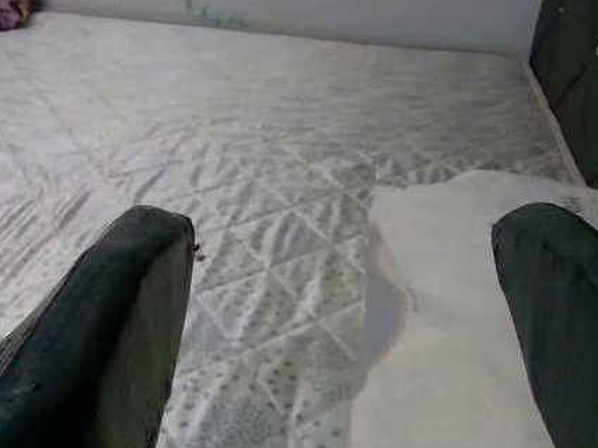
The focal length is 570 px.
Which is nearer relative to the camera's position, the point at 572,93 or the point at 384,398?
the point at 384,398

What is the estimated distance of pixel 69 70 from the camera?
1160 mm

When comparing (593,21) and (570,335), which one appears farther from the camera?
(593,21)

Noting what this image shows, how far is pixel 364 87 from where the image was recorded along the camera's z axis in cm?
112.9

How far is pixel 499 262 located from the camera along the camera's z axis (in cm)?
10.9

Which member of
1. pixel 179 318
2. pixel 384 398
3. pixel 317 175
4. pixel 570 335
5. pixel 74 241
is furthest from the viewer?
pixel 317 175

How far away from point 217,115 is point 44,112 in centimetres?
30.7

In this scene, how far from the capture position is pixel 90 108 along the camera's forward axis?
102.3 centimetres

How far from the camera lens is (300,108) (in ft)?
3.422

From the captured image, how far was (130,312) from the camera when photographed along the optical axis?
71 mm

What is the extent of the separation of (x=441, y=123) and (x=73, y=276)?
99.7cm

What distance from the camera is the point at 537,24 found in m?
1.246

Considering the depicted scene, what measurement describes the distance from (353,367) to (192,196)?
13.93 inches

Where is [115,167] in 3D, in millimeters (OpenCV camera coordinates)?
(-277, -86, 861)

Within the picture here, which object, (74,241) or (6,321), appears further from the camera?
(74,241)

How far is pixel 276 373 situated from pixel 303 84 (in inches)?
27.85

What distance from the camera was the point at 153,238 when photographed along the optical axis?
0.280 ft

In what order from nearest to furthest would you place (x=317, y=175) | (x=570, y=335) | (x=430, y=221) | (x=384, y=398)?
(x=570, y=335), (x=384, y=398), (x=430, y=221), (x=317, y=175)

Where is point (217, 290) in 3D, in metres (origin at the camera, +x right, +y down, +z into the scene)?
(-0.092, 0.075, 0.659)

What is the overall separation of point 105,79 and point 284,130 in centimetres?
41.7

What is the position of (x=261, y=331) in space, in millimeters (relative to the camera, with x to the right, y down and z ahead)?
(-40, 113, 612)

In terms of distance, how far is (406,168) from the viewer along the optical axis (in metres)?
0.884

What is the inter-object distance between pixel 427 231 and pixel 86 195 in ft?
1.625
